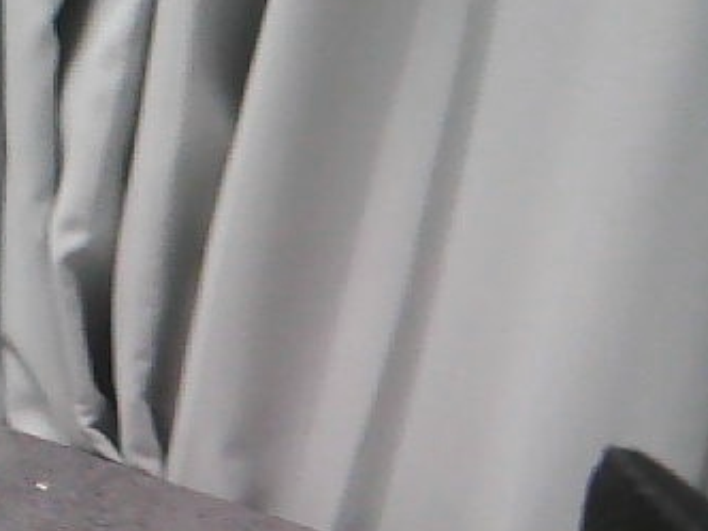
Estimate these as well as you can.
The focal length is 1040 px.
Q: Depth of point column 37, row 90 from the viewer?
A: 56.1 cm
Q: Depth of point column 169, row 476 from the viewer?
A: 62.4 cm
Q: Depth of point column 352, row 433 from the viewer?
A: 61.1 cm
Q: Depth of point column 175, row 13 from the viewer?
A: 53.7 cm
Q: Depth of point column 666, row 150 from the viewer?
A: 51.0 cm
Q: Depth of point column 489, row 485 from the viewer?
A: 59.1 cm
